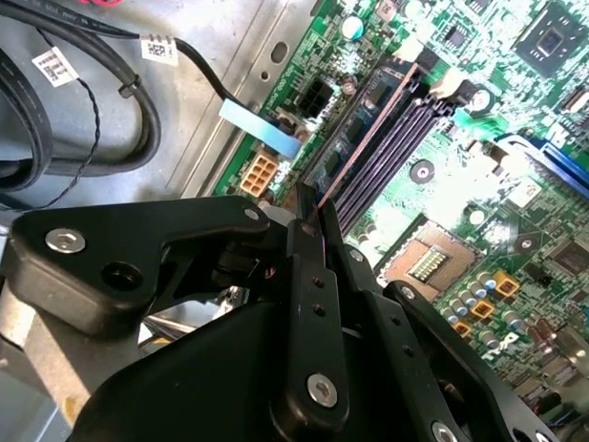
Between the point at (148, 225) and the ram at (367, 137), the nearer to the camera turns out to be the point at (148, 225).
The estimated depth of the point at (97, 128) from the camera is 159 mm.
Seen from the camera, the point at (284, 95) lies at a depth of 164 mm.
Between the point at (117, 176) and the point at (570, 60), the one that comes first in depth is the point at (570, 60).
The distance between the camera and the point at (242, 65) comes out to 170 mm.
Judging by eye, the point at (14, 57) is 165 mm from the camera.
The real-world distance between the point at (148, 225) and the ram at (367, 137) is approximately 101 mm.
